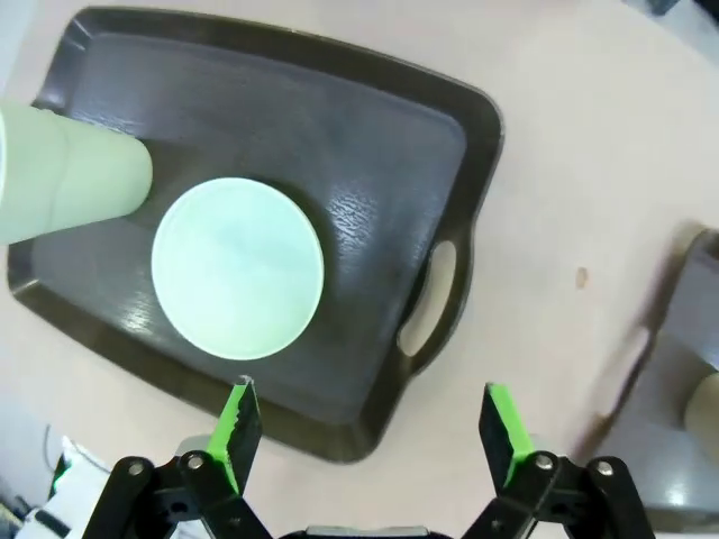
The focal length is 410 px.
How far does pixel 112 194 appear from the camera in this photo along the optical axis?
0.783 feet

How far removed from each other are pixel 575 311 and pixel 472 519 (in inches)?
8.35

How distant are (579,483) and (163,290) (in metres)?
0.250

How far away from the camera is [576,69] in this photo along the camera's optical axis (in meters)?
0.248

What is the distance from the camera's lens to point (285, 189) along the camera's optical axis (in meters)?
0.282

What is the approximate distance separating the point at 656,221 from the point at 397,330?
0.226 metres

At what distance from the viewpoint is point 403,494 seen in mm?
323

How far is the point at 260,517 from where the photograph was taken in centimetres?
34.4

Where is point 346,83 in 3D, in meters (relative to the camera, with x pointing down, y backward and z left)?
(-0.137, -0.266, 0.010)

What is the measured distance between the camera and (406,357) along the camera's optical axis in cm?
28.3

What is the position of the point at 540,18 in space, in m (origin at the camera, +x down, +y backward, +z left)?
(-0.197, -0.243, -0.136)

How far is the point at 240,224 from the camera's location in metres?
0.240

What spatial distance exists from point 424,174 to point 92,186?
219mm

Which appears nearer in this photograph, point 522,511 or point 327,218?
point 522,511

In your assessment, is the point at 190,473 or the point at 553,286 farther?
the point at 553,286

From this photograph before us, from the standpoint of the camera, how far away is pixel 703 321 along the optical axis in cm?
26.8

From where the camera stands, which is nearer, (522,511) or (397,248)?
(522,511)
